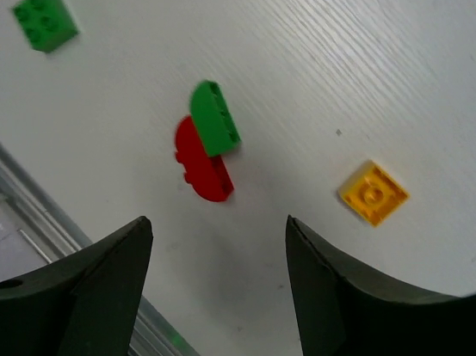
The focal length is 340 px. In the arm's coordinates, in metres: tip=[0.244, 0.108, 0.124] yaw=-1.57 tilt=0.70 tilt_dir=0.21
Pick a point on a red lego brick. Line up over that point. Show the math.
Red lego brick: pixel (207, 173)
Where the gripper would land: (251, 178)
Gap right in the picture ≈ -0.027 m
Gap up in the picture ≈ 0.008 m
Picture right, in the arm's axes = (cos(yaw), sin(yaw)) = (cos(-1.57), sin(-1.57)) = (0.001, -1.000)
Picture up, in the arm's axes = (-sin(yaw), cos(yaw)) = (1.000, 0.001)
Move = gap right × picture right + gap up × picture up = -0.027 × (0.001, -1.000) + 0.008 × (1.000, 0.001) = (0.008, 0.027) m
New position = tip + move = (0.244, 0.108) + (0.008, 0.027) = (0.252, 0.135) m
Length of the move = √(0.008² + 0.027²) = 0.028 m
Already lined up (within 0.02 m)? 0.028 ≥ 0.02, so no
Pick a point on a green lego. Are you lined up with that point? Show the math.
Green lego: pixel (46, 21)
Where the gripper would land: (251, 178)
Gap right in the picture ≈ -0.148 m
Gap up in the picture ≈ 0.112 m
Picture right, in the arm's axes = (cos(yaw), sin(yaw)) = (cos(-1.57), sin(-1.57)) = (0.001, -1.000)
Picture up, in the arm's axes = (-sin(yaw), cos(yaw)) = (1.000, 0.001)
Move = gap right × picture right + gap up × picture up = -0.148 × (0.001, -1.000) + 0.112 × (1.000, 0.001) = (0.112, 0.148) m
New position = tip + move = (0.244, 0.108) + (0.112, 0.148) = (0.356, 0.256) m
Length of the move = √(0.112² + 0.148²) = 0.186 m
Lined up (within 0.02 m)? 0.186 ≥ 0.02, so no
